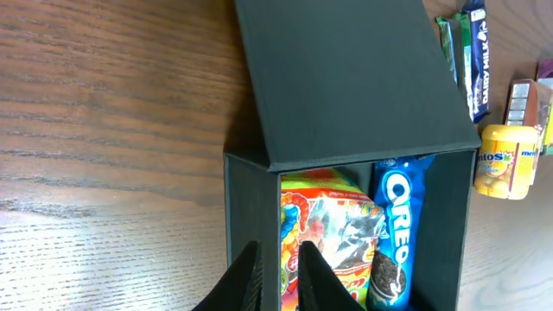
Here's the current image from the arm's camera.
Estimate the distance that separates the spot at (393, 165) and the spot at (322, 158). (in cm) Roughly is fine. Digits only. 14
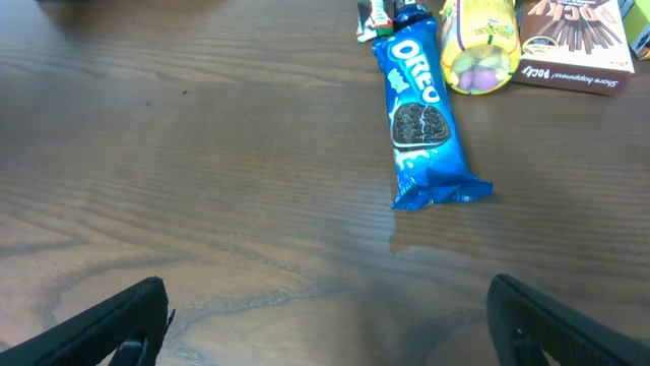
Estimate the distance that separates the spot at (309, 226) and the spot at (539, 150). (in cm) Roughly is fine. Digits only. 17
